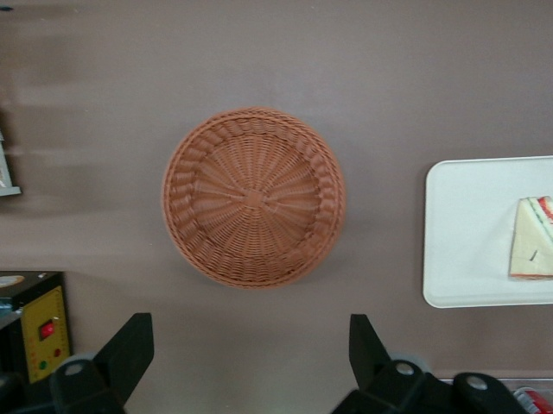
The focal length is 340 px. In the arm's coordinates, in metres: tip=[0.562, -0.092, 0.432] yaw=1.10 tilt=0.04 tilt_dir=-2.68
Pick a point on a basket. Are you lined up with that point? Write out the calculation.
Basket: at (254, 194)
Spot straight below the gripper: (279, 208)
Offset right in the picture ≈ -0.043 m
Offset up in the picture ≈ 0.024 m
Picture right, in the arm's axes = (cos(yaw), sin(yaw)) = (cos(1.10), sin(1.10)) = (0.454, 0.891)
Picture up, in the arm's axes = (-sin(yaw), cos(yaw)) = (-0.891, 0.454)
Move = offset right * picture right + offset up * picture up = -0.043 * (0.454, 0.891) + 0.024 * (-0.891, 0.454) = (-0.041, -0.027) m
Target = tip + move = (0.562, -0.092) + (-0.041, -0.027) = (0.521, -0.119) m
Length of the move = sqrt((-0.041)^2 + (-0.027)^2) = 0.049 m
Lined up (within 0.02 m)? 0.049 >= 0.02, so no
